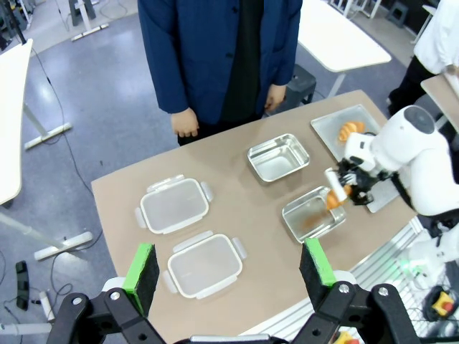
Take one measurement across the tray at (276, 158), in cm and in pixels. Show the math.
Physical size: about 12.7 cm
Edge pixels: (270, 139), (286, 174)
Size in the image = sqrt((286 - 270)^2 + (174 - 139)^2) = 38 px
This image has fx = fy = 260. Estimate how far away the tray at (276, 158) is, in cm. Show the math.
Depth = focal length * physical size / size in the image = 260 * 12.7 / 38 = 86.9 cm
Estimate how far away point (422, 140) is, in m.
0.377
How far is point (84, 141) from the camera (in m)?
1.845
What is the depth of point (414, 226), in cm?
92.9
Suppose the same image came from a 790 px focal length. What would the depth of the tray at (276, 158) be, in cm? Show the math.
Depth = focal length * physical size / size in the image = 790 * 12.7 / 38 = 264.0 cm
